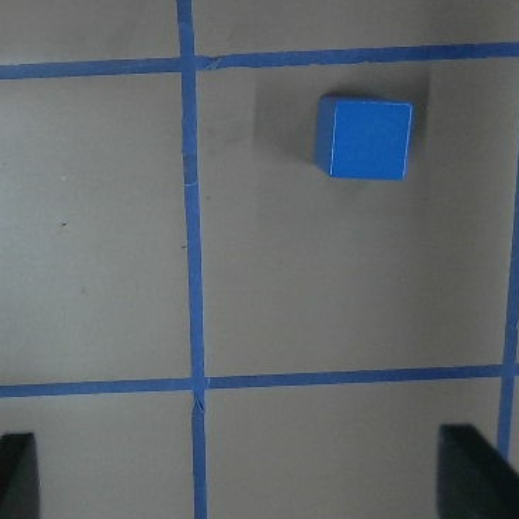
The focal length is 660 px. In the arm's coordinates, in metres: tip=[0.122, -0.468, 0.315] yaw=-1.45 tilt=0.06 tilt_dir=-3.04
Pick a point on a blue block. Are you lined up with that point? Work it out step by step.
Blue block: at (362, 134)
Spot straight below the gripper: (203, 219)
Offset right in the picture ≈ 0.099 m
Offset up in the picture ≈ 0.062 m
Picture right, in the arm's axes = (cos(yaw), sin(yaw)) = (cos(-1.45), sin(-1.45)) = (0.121, -0.993)
Picture up, in the arm's axes = (-sin(yaw), cos(yaw)) = (0.993, 0.121)
Move = offset right × picture right + offset up × picture up = 0.099 × (0.121, -0.993) + 0.062 × (0.993, 0.121) = (0.074, -0.091) m
Goal = tip + move = (0.122, -0.468) + (0.074, -0.091) = (0.196, -0.559) m
Length of the move = √(0.074² + (-0.091)²) = 0.117 m
Lined up (within 0.02 m)? 0.117 ≥ 0.02, so no
